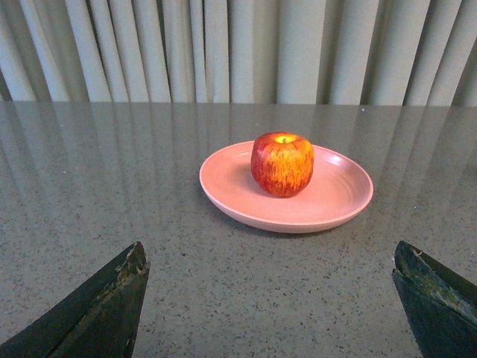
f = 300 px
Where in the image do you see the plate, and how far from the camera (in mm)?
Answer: (339,198), 338 millimetres
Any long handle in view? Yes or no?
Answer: no
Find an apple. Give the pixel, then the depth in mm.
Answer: (282,164), 308 millimetres
